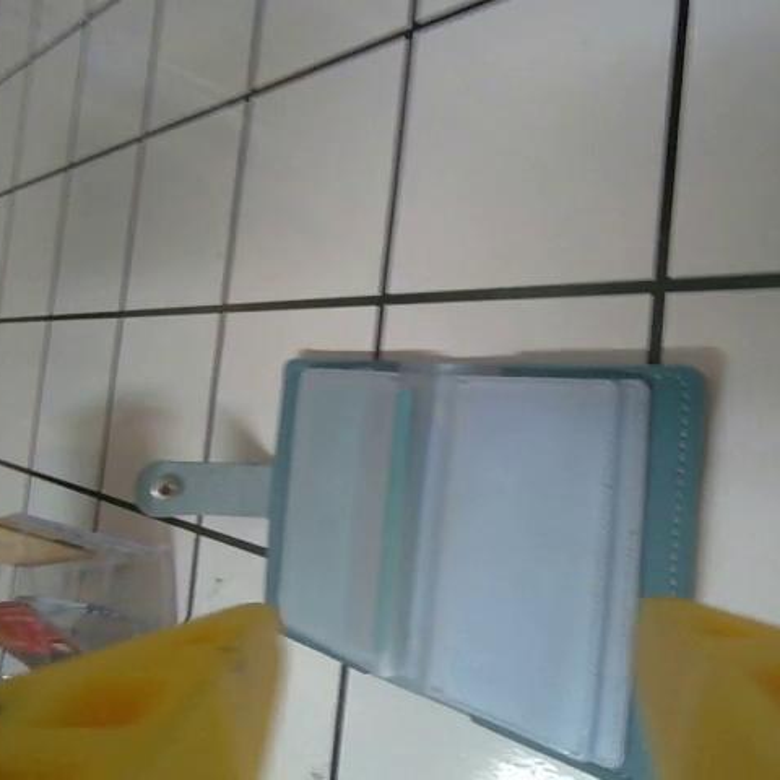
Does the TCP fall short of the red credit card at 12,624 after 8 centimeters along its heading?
Yep.
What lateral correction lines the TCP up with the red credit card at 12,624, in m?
0.187 meters left.
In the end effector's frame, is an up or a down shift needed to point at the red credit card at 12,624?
Down.
